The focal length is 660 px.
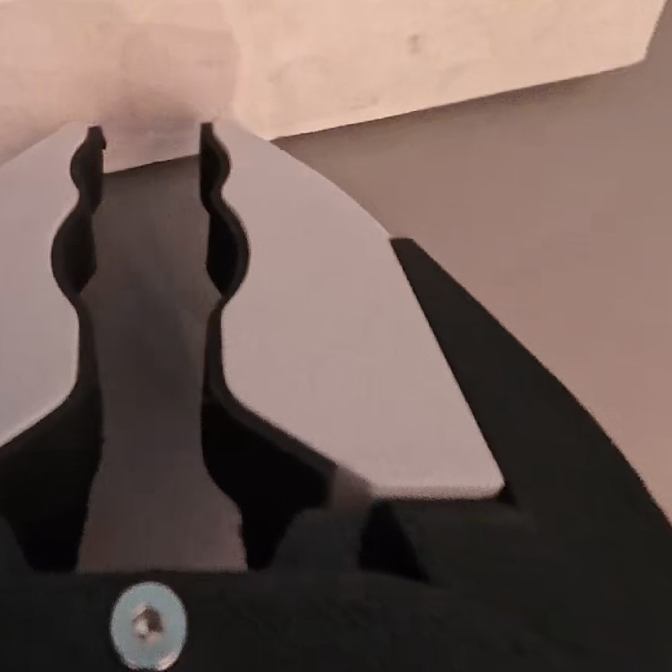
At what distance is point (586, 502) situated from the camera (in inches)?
3.02

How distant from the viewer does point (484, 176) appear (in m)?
0.169

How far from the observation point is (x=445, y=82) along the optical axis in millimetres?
153

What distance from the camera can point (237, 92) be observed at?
0.138m

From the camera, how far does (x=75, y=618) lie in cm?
5.4

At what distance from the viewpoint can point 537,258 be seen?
6.67 inches

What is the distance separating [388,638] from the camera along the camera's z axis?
5.9 centimetres

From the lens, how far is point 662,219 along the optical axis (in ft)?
0.570

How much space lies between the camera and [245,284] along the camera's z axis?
0.089 m
